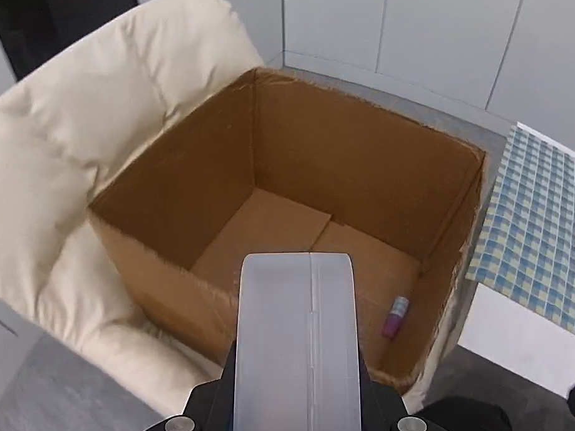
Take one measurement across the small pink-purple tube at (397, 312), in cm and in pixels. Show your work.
Physical size: about 5.6 cm
Edges: (387, 337), (404, 297)
Size in the image = sqrt((404 - 387)^2 + (337 - 297)^2) = 43 px
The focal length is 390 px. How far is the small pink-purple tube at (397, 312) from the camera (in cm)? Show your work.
Depth = focal length * physical size / size in the image = 390 * 5.6 / 43 = 50.8 cm
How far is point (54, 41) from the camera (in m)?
0.608
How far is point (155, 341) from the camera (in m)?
0.379
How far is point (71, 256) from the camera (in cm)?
37.2
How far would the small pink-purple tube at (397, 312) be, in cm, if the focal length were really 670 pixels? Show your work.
Depth = focal length * physical size / size in the image = 670 * 5.6 / 43 = 87.3 cm
